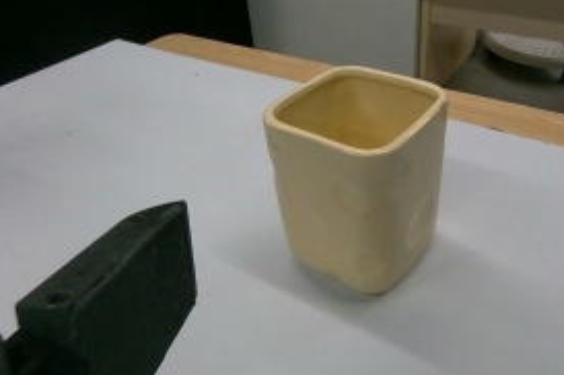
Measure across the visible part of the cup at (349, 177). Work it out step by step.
Actual span ~ 12.7 cm
Opposite edges: (340, 280), (360, 69)
Span in pixels = sqrt((360 - 340)**2 + (280 - 69)**2) = 212 px
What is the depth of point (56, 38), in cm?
112.9
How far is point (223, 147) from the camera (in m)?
0.411
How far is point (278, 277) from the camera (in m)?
0.287
